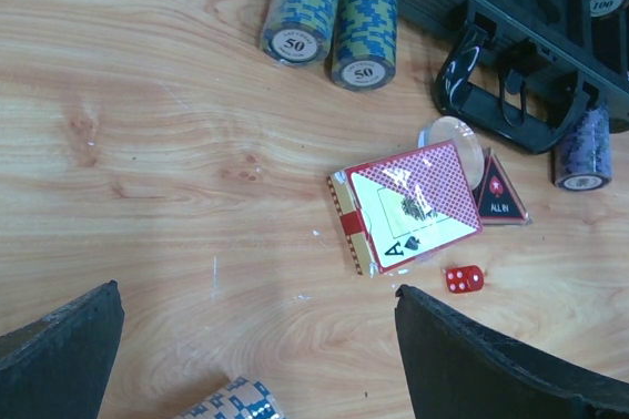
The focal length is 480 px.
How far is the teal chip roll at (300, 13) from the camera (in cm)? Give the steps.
True size ≈ 3.7 cm
Opposite edges: (269, 9), (334, 19)
Size in the image = √((334 - 269)² + (19 - 9)²) = 66 px
Distance = focal length · true size / size in the image = 480 · 3.7 / 66 = 26.9 cm
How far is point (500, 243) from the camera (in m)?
0.365
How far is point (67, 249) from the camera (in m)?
0.223
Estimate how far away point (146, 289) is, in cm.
23.6
